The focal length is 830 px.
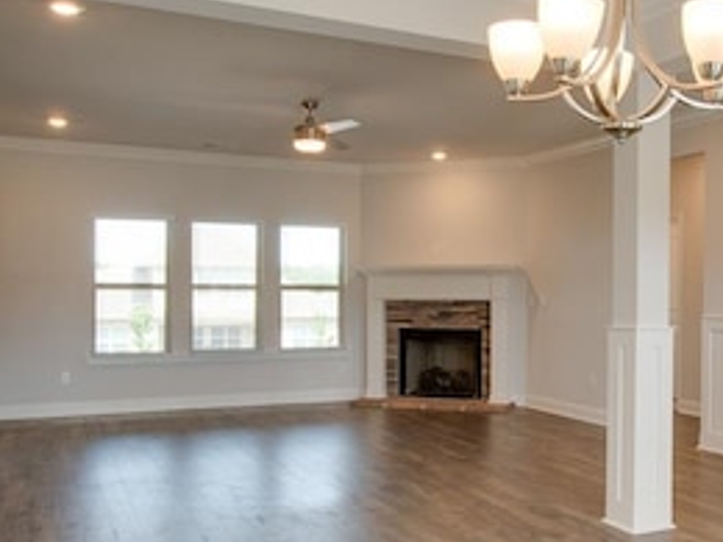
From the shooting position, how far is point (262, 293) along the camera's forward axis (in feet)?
30.5

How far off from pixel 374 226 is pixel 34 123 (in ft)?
11.6

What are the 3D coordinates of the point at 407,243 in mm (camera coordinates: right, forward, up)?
(564, 9408, 306)

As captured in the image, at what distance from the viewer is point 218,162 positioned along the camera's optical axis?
909 centimetres

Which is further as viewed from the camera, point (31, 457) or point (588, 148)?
point (588, 148)

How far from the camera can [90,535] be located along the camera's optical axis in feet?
14.6

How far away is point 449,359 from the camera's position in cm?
937

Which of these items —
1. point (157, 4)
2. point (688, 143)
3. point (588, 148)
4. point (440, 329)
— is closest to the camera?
point (157, 4)

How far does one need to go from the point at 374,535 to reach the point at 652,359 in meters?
1.70

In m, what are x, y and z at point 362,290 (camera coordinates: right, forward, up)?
(0.07, 9.56, -0.23)

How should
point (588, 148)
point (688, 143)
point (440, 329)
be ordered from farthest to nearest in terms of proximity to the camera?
point (440, 329), point (588, 148), point (688, 143)

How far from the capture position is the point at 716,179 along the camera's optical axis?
6090 millimetres

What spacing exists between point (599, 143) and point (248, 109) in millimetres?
3158

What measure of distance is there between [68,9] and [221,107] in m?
2.32

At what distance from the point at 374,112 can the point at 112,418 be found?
407 cm

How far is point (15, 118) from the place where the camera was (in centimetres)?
741

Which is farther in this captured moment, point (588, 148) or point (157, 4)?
point (588, 148)

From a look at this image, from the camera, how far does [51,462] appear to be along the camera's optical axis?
20.9 ft

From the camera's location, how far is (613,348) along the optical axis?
14.0 ft

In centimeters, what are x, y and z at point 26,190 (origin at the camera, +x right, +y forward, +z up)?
(-310, 853, 75)

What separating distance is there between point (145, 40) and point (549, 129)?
3.61 meters

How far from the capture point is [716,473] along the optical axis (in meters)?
5.33
